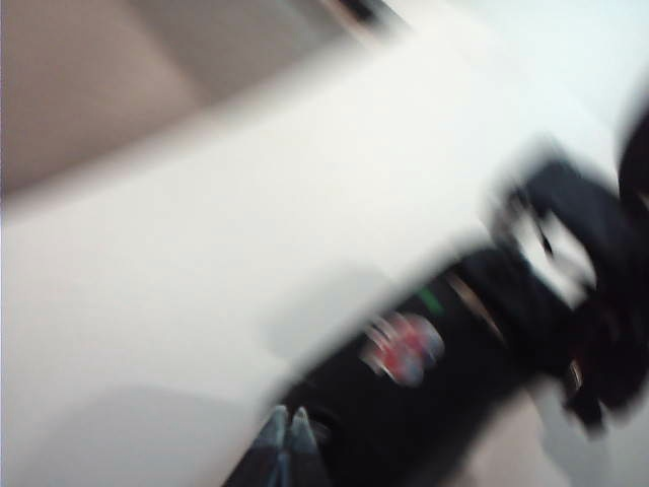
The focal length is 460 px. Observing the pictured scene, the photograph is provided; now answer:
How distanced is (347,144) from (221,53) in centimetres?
114.1

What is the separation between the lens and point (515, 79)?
1.540 ft

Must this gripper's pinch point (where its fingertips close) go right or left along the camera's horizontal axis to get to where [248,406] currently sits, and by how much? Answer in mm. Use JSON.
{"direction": "left", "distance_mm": 40}

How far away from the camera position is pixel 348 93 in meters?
0.403

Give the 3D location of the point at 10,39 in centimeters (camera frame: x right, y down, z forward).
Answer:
(-85.4, -54.5, 121.4)

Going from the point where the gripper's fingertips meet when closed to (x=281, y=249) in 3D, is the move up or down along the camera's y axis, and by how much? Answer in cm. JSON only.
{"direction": "up", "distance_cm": 3.5}

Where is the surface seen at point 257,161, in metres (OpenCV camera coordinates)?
(-0.057, -0.063, 0.347)

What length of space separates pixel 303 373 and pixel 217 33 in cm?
136.9

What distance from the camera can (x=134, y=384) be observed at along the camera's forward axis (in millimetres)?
261

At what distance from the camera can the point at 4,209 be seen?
0.283 metres

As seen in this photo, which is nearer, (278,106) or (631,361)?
(631,361)

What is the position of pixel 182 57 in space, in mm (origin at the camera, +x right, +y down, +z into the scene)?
(-430, -534, 1316)

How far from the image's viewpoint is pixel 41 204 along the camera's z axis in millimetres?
290

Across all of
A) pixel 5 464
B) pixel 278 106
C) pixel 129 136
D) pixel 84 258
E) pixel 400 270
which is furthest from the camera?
pixel 129 136

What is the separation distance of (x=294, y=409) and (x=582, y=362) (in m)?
0.166

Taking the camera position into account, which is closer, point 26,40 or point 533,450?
point 533,450

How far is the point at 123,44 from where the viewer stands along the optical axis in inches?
50.95

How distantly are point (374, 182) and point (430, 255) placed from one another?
7.3 centimetres

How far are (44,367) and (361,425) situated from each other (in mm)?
176

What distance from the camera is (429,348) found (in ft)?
0.921

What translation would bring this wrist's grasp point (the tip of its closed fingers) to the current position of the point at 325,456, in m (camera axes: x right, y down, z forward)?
(0.005, 0.068, 0.137)

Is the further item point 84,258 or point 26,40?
point 26,40

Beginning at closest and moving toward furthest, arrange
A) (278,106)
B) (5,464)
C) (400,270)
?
1. (5,464)
2. (400,270)
3. (278,106)

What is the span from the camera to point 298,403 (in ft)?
0.798

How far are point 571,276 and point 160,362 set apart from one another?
0.311 meters

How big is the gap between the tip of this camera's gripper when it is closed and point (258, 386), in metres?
0.190

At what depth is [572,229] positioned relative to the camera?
0.237m
